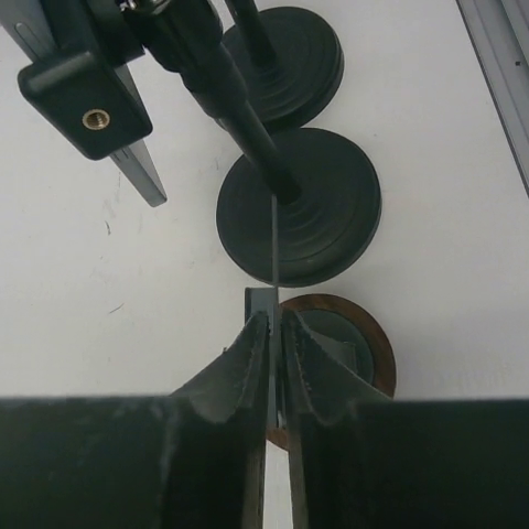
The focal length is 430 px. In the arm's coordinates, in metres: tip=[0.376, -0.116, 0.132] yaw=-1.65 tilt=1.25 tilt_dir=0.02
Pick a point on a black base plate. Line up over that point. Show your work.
Black base plate: at (291, 90)
Spot straight below the gripper: (336, 366)
Offset right in the image ~ -0.018 m
Offset up in the image ~ 0.195 m
Image right, in the arm's axes = (cos(yaw), sin(yaw)) = (cos(-1.65), sin(-1.65)) = (-0.079, -0.997)
Image up, in the arm's axes = (-sin(yaw), cos(yaw)) = (0.997, -0.079)
Move = offset right * image right + offset up * image up = -0.018 * (-0.079, -0.997) + 0.195 * (0.997, -0.079) = (0.196, 0.003) m
New position = tip + move = (0.376, -0.116) + (0.196, 0.003) = (0.572, -0.113) m
Length of the move = sqrt(0.196**2 + 0.003**2) = 0.196 m
Lined up already (within 0.02 m)? 0.196 >= 0.02, so no
